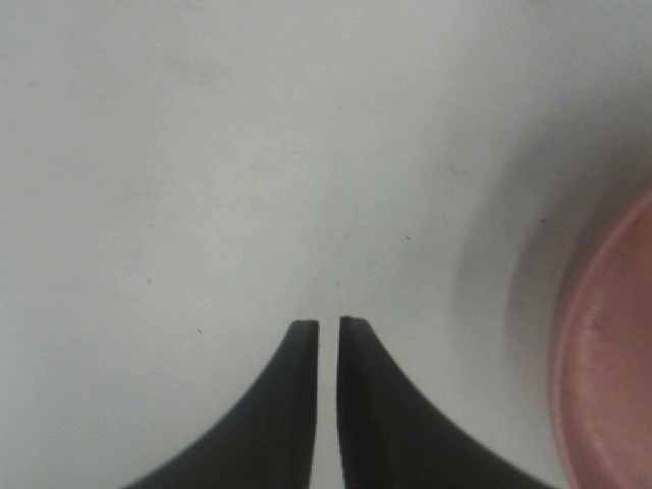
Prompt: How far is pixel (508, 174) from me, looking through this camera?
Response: 20.8 centimeters

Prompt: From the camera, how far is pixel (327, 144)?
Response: 21.4 centimeters

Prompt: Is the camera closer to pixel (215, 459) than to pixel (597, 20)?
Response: Yes

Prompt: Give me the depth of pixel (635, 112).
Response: 20.0 centimeters

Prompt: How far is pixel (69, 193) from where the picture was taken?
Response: 22.9 centimeters

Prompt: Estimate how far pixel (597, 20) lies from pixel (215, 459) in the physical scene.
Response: 20.8 centimeters

